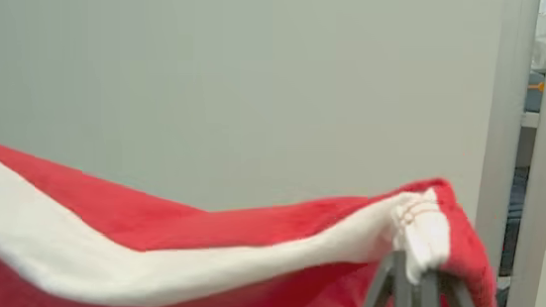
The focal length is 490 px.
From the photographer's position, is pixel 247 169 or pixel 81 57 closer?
pixel 247 169

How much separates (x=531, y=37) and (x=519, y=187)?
15.1 centimetres

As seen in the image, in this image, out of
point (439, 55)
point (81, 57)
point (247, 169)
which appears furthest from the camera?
point (81, 57)

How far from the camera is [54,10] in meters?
0.729

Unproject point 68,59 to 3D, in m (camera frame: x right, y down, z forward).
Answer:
(-0.253, -0.116, 0.731)

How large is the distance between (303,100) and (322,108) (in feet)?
0.079

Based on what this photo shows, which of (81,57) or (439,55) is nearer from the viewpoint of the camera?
(439,55)

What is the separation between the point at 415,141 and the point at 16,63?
1.822ft

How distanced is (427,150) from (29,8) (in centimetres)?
55.0

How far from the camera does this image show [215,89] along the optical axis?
2.077ft

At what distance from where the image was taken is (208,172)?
653 mm

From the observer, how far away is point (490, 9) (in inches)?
18.64

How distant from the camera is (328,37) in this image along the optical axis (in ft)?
1.834

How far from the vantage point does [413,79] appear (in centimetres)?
51.8

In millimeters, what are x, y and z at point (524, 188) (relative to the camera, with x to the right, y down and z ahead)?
(258, 33, 467)

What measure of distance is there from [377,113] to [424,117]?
5.4cm

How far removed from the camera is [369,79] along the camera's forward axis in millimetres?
542

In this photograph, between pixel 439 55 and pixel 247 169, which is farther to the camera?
pixel 247 169

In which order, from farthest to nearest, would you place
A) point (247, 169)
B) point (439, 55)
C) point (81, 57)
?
1. point (81, 57)
2. point (247, 169)
3. point (439, 55)

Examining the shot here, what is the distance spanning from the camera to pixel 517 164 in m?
0.470

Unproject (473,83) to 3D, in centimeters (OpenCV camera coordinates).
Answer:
(20.4, -7.5, 48.8)

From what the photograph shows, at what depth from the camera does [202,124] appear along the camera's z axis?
2.126 feet

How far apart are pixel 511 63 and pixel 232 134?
1.093ft
